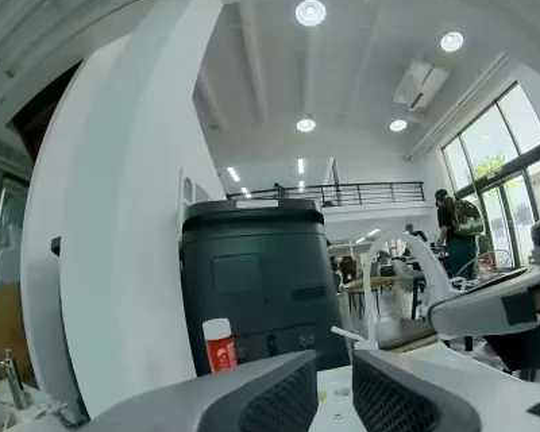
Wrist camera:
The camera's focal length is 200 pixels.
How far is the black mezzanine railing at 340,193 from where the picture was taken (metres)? 5.937 metres.
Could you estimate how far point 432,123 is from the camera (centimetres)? That's 466.6 centimetres.
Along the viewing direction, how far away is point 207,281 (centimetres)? Approximately 62.9 centimetres.
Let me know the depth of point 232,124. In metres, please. That's 6.315 metres.
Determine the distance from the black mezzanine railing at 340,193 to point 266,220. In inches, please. The distance is about 224.2 inches.
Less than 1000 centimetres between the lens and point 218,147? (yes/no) Yes
